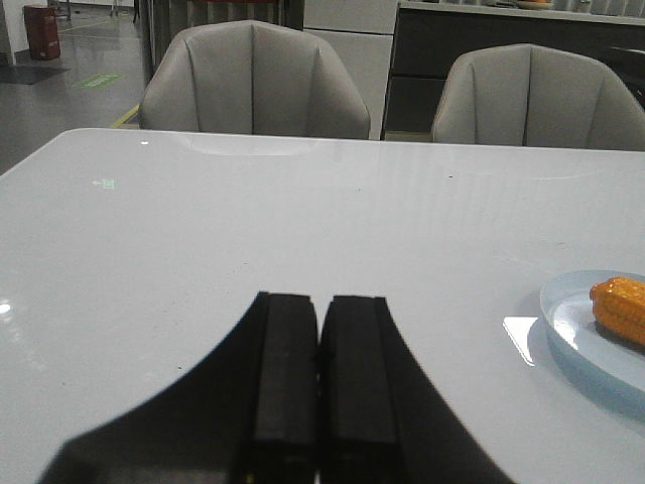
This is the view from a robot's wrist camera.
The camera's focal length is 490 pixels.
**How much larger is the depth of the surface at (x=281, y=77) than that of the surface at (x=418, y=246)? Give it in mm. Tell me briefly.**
The surface at (x=281, y=77) is farther by 602 mm.

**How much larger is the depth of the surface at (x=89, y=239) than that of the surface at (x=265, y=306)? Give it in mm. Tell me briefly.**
The surface at (x=89, y=239) is farther by 407 mm.

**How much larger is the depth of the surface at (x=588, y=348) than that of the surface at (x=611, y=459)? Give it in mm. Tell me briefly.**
The surface at (x=588, y=348) is farther by 94 mm.

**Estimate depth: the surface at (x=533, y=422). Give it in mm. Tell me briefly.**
Looks like 330 mm.

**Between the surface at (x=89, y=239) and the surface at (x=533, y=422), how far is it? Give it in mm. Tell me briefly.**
I get 440 mm.

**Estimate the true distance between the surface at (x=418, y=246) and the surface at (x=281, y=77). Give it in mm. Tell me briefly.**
About 731 mm.

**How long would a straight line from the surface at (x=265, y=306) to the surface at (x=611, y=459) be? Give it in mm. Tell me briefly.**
About 303 mm.

